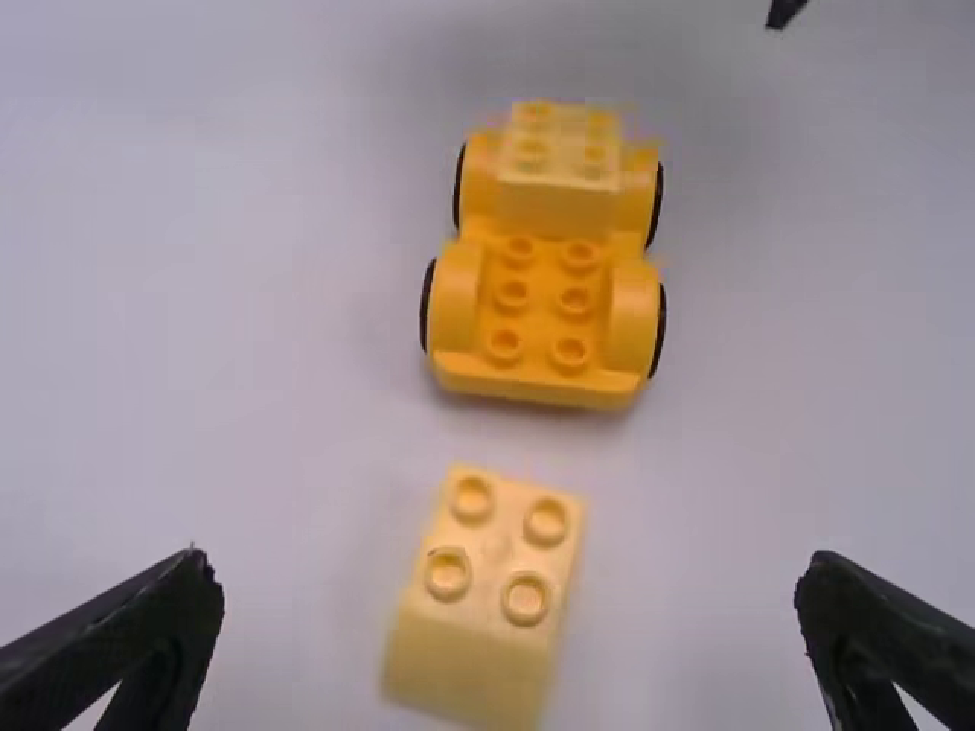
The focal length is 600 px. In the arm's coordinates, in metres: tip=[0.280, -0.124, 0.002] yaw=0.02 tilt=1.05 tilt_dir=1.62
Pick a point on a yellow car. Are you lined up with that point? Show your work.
Yellow car: pixel (541, 358)
Where the gripper would land if lowered straight down: (508, 611)
Gap right in the image ≈ 0.009 m
Gap up in the image ≈ 0.059 m
Image right, in the arm's axes = (cos(yaw), sin(yaw)) = (cos(0.02), sin(0.02)) = (1.000, 0.020)
Image up, in the arm's axes = (-sin(yaw), cos(yaw)) = (-0.020, 1.000)
Move = gap right * image right + gap up * image up = 0.009 * (1.000, 0.020) + 0.059 * (-0.020, 1.000) = (0.008, 0.059) m
Target = tip + move = (0.280, -0.124) + (0.008, 0.059) = (0.288, -0.065) m
Length of the move = sqrt(0.008^2 + 0.059^2) = 0.060 m
Lined up (within 0.02 m)? 0.060 >= 0.02, so no
